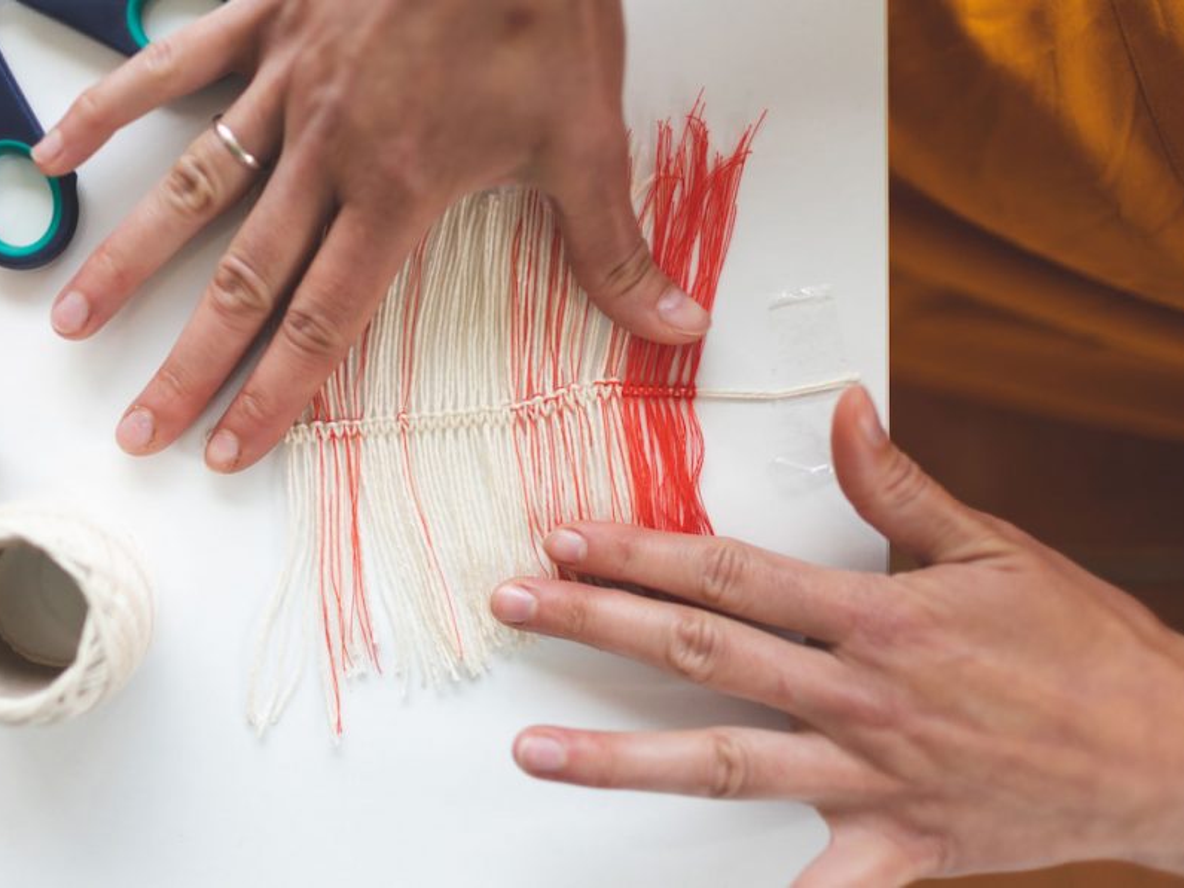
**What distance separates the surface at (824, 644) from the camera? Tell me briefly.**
The camera is 35.1 centimetres from the surface at (824, 644).

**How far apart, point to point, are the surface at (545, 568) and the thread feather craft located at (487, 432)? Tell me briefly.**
Just about 4.5 centimetres.

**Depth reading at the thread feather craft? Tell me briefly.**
That's 36.4 centimetres.

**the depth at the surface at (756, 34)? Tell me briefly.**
Depth: 36.1 centimetres.

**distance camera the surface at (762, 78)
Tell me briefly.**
It's about 36.0 centimetres away.

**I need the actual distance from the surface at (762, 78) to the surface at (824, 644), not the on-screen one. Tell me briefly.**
16.9 centimetres or so.

